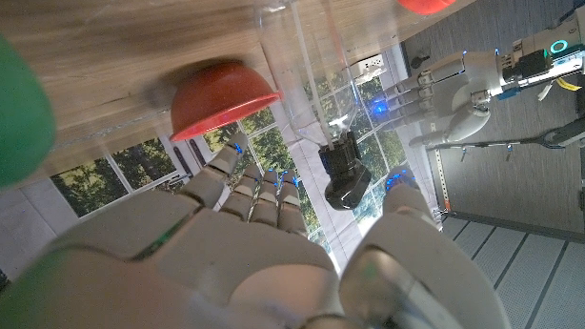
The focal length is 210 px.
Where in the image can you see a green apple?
(17,108)

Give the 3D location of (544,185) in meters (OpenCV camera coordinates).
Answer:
(1.742, 0.135, 1.416)

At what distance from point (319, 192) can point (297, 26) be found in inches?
26.85

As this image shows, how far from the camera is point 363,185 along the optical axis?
0.19 m

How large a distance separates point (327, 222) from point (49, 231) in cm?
76.1

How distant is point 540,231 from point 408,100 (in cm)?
207.5

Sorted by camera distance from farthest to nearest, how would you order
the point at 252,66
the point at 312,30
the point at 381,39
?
the point at 381,39, the point at 252,66, the point at 312,30

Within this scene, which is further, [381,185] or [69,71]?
[381,185]

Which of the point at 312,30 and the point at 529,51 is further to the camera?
the point at 529,51

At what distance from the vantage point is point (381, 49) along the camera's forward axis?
759 millimetres

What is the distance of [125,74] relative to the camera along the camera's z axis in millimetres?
196

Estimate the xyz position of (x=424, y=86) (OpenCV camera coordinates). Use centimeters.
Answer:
(22.7, -12.3, 36.5)

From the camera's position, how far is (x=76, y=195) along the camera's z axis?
52.1cm

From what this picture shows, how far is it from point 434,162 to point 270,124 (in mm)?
1890

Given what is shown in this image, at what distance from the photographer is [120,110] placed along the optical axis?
0.906 ft

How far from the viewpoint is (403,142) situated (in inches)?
38.93

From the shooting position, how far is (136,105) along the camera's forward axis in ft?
0.93

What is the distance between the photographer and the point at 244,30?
206 mm
